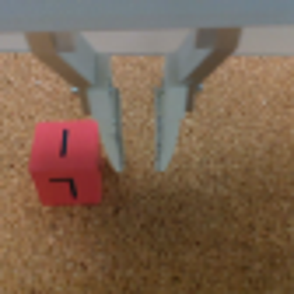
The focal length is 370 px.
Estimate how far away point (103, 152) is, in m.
0.241
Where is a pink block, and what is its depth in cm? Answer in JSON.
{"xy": [64, 162], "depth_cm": 19.3}
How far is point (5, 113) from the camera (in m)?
0.260
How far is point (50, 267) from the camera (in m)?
0.192
